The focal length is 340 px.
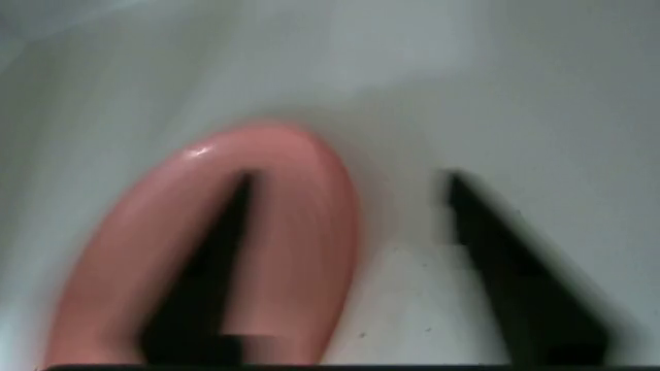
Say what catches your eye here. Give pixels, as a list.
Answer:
- red plate (278,227)

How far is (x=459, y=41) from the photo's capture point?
0.703 feet
